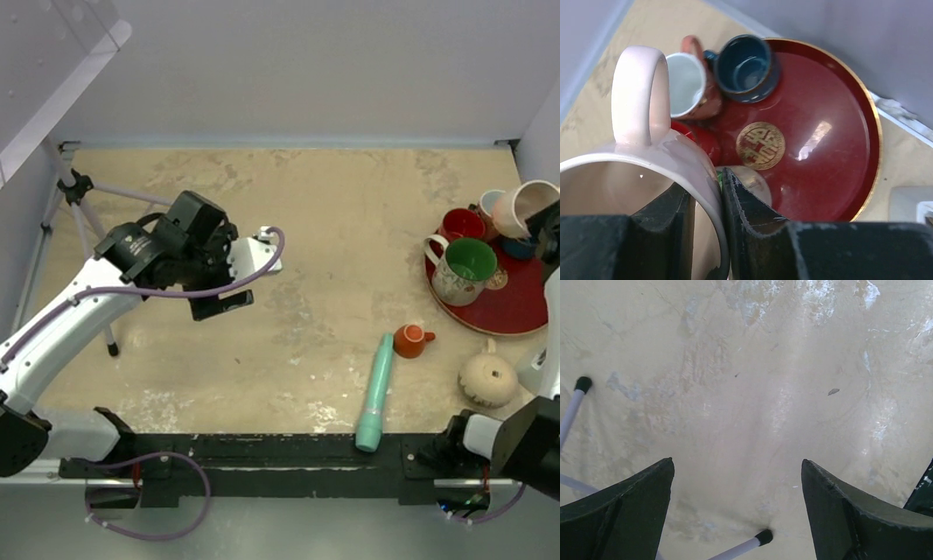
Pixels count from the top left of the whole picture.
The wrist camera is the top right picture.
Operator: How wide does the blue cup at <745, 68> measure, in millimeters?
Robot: 79 mm.
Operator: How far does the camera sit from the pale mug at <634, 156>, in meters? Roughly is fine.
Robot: 0.10 m.
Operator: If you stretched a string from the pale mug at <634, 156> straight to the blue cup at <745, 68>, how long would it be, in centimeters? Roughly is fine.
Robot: 32 cm.
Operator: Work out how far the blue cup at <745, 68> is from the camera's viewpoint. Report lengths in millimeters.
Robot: 382 mm.
